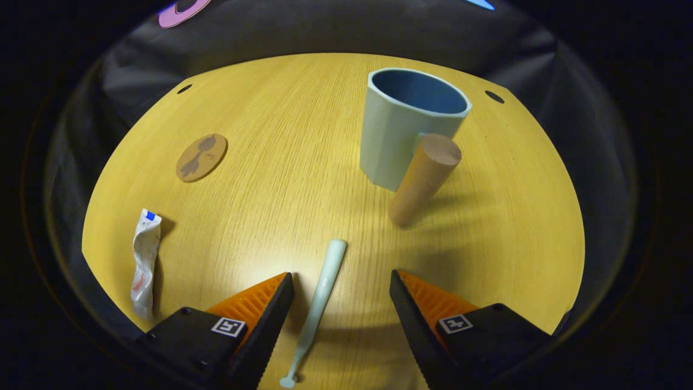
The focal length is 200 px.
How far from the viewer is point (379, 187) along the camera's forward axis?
182 millimetres

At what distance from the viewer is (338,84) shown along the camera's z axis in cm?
27.8

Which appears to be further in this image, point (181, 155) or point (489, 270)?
point (181, 155)

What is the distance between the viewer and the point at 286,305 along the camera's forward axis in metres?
0.112

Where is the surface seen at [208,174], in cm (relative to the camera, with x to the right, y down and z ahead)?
(-16.0, -2.7, 18.6)

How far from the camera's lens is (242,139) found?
212 mm

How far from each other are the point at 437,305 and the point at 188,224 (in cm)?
23.4

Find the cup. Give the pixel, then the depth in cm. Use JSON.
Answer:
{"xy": [405, 127], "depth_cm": 10.9}

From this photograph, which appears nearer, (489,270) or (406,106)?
(406,106)

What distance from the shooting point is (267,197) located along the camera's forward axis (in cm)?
17.3

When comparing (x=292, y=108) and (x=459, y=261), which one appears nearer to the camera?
(x=459, y=261)

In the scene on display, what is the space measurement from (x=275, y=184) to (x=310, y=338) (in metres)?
0.159

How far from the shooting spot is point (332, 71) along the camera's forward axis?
310 millimetres

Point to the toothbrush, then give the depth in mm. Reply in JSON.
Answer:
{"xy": [316, 304], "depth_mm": 123}

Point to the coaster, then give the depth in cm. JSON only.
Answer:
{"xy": [201, 157], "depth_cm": 19.3}

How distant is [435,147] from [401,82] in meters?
0.106

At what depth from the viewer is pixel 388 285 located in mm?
137

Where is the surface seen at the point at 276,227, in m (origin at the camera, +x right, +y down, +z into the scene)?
(-0.060, 0.032, 0.159)

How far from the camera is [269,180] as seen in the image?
0.601ft

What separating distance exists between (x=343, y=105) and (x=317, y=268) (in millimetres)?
231
